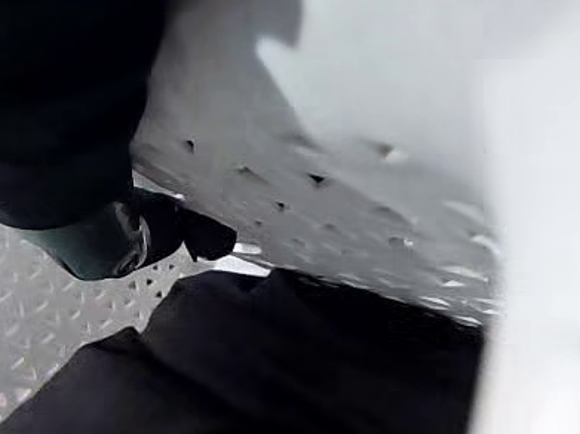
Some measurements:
Not the pixel distance, the real one: how far is the spot at pixel [349, 382] from the spot at pixel [475, 379]?
1) 35.0 cm
2) 18.4 cm
3) 9.6 cm
4) 5.1 cm
4
Which one is closer to the lens, the spot at pixel [359, 179] or the spot at pixel [439, 294], in this image?
1) the spot at pixel [359, 179]
2) the spot at pixel [439, 294]
1
which one closer to camera, the spot at pixel [255, 405] or the spot at pixel [413, 110]?
1) the spot at pixel [413, 110]
2) the spot at pixel [255, 405]
1
What is the depth value of the spot at pixel [349, 382]?
1) 4.3 cm
2) 17.0 cm
3) 6.8 cm
4) 10.7 cm
2
I'd like to know the distance between the spot at pixel [413, 110] and the spot at pixel [160, 368].
1) 14.6 cm
2) 27.8 cm
1
